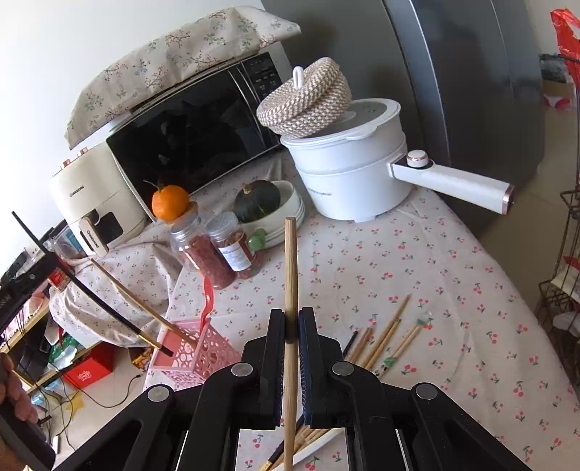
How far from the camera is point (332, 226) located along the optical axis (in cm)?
52.8

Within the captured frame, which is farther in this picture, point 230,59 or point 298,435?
point 230,59

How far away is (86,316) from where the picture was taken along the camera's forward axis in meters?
0.619

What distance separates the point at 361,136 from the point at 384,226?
0.178 meters

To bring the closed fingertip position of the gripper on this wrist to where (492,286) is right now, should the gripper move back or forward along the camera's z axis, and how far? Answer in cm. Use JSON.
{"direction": "forward", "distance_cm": 15.7}

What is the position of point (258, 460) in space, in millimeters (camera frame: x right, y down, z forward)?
(-39, 254, 236)

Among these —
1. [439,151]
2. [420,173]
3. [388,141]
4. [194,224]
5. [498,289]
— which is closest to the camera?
[498,289]

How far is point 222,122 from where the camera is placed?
595 millimetres

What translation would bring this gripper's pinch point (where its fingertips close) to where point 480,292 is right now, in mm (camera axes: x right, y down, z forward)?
(253, 29, 162)

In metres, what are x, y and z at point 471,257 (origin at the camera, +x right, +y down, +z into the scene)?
(0.272, 0.020, 0.339)

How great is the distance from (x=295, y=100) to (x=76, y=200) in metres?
0.625

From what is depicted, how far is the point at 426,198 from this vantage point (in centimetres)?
47.9

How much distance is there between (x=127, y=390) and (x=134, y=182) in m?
0.767

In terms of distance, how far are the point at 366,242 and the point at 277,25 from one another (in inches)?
20.99

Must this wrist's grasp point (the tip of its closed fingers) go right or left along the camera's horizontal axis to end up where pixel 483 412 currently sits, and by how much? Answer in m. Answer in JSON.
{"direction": "right", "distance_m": 0.196}

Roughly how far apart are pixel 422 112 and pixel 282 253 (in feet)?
1.424

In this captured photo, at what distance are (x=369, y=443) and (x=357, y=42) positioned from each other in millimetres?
717

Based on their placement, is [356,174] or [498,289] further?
[356,174]

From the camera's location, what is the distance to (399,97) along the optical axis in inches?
20.35

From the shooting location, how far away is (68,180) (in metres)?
0.517

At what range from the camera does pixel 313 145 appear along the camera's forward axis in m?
0.408

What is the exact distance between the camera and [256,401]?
0.067 meters

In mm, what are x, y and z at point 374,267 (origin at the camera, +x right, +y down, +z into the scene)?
(131, 37, 410)

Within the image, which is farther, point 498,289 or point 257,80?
point 257,80

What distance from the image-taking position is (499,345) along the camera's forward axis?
225 mm

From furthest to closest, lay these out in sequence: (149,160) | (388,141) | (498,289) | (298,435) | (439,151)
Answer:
(149,160) > (439,151) > (388,141) > (498,289) > (298,435)

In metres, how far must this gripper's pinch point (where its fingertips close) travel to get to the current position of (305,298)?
0.294
